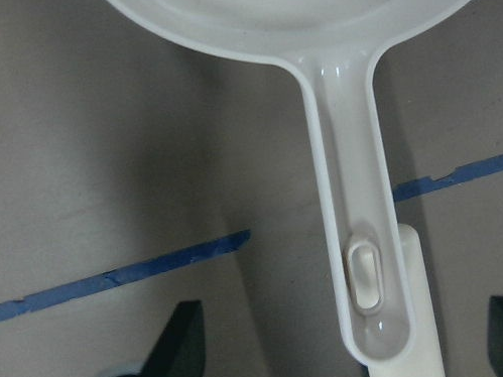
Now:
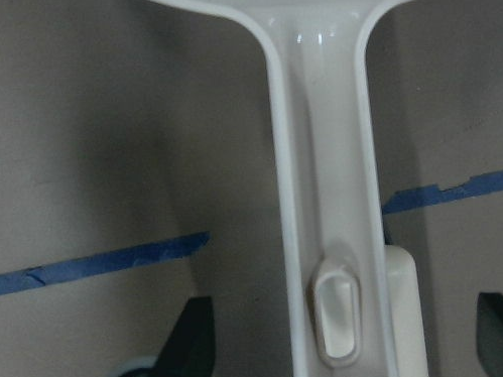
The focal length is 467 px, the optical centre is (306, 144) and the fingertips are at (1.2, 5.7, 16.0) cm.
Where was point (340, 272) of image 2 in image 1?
[366, 242]
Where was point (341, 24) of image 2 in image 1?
[353, 60]
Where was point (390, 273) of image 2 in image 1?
[400, 245]
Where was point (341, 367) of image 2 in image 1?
[371, 315]
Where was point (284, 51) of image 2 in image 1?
[313, 83]
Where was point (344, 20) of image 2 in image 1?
[355, 57]
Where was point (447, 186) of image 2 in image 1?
[437, 177]
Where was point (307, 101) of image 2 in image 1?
[330, 119]
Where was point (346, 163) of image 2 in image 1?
[367, 162]
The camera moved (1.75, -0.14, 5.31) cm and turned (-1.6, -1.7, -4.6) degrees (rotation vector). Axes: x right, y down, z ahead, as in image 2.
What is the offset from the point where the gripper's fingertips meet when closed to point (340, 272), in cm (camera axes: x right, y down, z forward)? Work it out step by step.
Same point in image 1: (366, 242)
Lens distortion: small
Corrected for the turn = (366, 242) rotated by (1.6, 1.7, 4.6) degrees = (372, 234)
Shift in y = 234 - 272 = -38 px
Pixels from centre = 234 - 144 = 90 px
Depth = (focal length · move down - pixels from centre · move ahead) / shift = (467 · (-0.14) - 90 · 5.31) / (-38) = (-65.38 - 477.9) / (-38) = -543.28 / (-38) = 14.3 cm
Right of the camera = (x - centre x) · depth / focal length = (340 - 306) · 14.3 / 467 = 1.0 cm
Down from the camera = (y - centre y) · depth / focal length = (272 - 144) · 14.3 / 467 = 3.9 cm
From the fingertips = (right, down, depth) - fingertips = (1.0, 3.9, 14.3) - (1.2, 5.7, 16.0) = (-0.2, -1.8, -1.7) cm
Would closing now pinch that exact spot? no
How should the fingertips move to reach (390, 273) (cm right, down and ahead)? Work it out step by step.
Same point in image 1: (400, 245)
Lens distortion: small
Corrected for the turn = (400, 245) rotated by (1.6, 1.7, 4.6) degrees = (406, 240)
Shift in y = 240 - 273 = -33 px
Pixels from centre = 240 - 144 = 96 px
Depth = (focal length · move down - pixels from centre · move ahead) / shift = (467 · (-0.14) - 96 · 5.31) / (-33) = (-65.38 - 509.76) / (-33) = -575.14 / (-33) = 17.4 cm
Right of the camera = (x - centre x) · depth / focal length = (390 - 306) · 17.4 / 467 = 3.1 cm
Down from the camera = (y - centre y) · depth / focal length = (273 - 144) · 17.4 / 467 = 4.8 cm
From the fingertips = (right, down, depth) - fingertips = (3.1, 4.8, 17.4) - (1.2, 5.7, 16.0) = (1.9, -0.9, 1.4) cm
Would closing now pinch that exact spot? maybe
